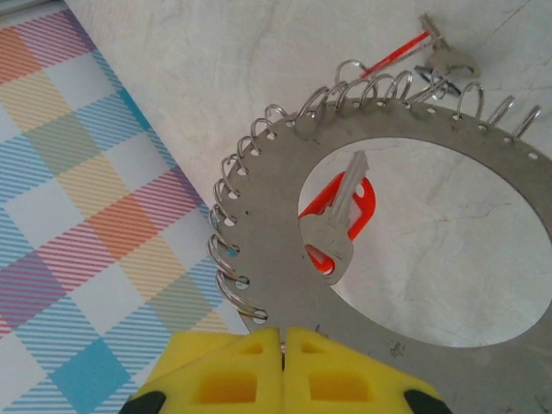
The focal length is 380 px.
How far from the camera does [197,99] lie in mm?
463

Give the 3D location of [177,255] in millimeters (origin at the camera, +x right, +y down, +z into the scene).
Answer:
(-180, 90, 698)

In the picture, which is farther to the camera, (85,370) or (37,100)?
(37,100)

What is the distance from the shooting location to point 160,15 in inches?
16.44

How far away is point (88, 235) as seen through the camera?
0.640m

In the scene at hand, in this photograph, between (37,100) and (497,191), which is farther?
(37,100)

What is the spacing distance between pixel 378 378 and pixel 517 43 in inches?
7.64

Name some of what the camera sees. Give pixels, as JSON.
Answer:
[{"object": "keyring", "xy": [261, 225]}, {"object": "red key", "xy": [356, 212]}]

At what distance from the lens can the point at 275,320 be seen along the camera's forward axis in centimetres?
11.6

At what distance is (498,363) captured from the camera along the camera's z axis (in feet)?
0.378

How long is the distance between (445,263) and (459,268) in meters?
0.011

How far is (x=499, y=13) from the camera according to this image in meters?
0.186

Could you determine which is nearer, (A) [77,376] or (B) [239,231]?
(B) [239,231]

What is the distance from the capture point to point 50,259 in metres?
0.609

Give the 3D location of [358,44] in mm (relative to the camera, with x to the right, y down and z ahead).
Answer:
(56, -110, 254)

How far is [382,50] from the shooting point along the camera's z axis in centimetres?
24.5

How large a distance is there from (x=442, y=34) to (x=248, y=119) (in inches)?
9.00

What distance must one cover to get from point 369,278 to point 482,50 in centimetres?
25.7
